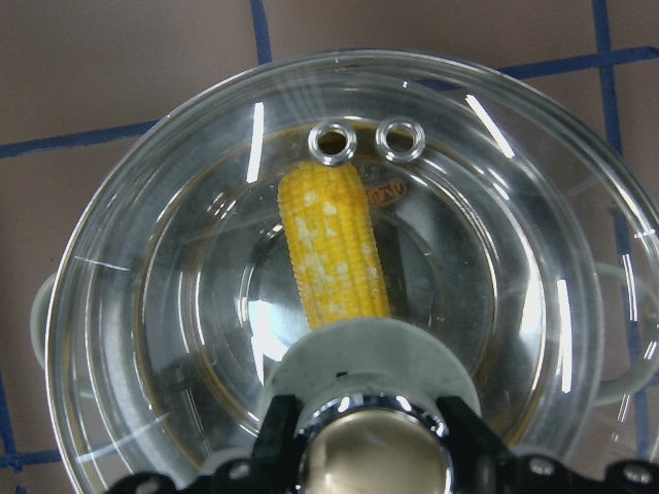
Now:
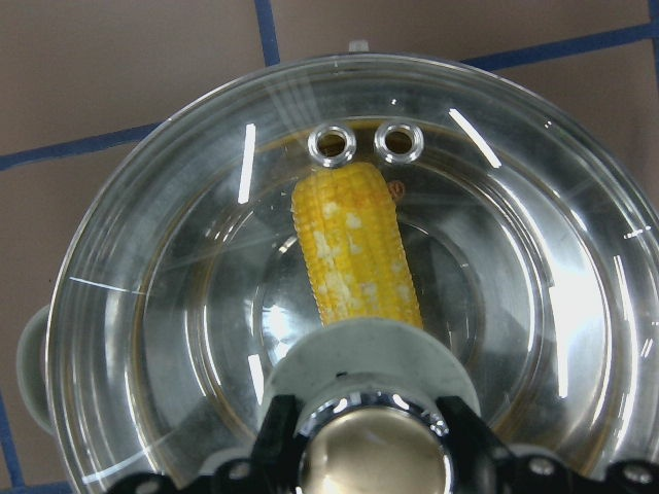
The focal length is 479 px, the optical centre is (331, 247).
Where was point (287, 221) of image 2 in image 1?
[274, 210]
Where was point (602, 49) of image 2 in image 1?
[556, 74]
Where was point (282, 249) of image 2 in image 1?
[269, 235]
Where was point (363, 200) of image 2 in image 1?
[339, 191]
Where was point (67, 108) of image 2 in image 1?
[77, 103]
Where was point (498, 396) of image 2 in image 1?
hidden
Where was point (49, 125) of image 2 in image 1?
[59, 117]
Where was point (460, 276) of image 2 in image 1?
[424, 263]
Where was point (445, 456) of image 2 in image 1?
moved
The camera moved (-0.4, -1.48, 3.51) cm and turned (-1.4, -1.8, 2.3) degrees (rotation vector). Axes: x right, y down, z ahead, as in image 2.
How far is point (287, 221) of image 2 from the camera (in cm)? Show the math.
Same point in image 1: (274, 210)
Lens distortion: small
With the camera's turn undone = (274, 210) rotated by (1.4, 1.8, -2.3) degrees = (287, 200)
Shift in y = 200 − 221 = -21 px
Pixels from centre = 200 − 247 = -47 px
Depth = (focal length × move down − pixels from centre × move ahead) / shift = (479 × (-1.48) − (-47) × 3.51) / (-21) = (-708.92 − (-164.97)) / (-21) = -543.95 / (-21) = 25.9 cm
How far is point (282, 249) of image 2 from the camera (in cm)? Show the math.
Same point in image 1: (269, 235)
Lens distortion: small
With the camera's turn undone = (269, 235) rotated by (1.4, 1.8, -2.3) degrees = (284, 226)
Shift in y = 226 − 249 = -23 px
Pixels from centre = 226 − 247 = -21 px
Depth = (focal length × move down − pixels from centre × move ahead) / shift = (479 × (-1.48) − (-21) × 3.51) / (-23) = (-708.92 − (-73.71)) / (-23) = -635.21 / (-23) = 27.6 cm
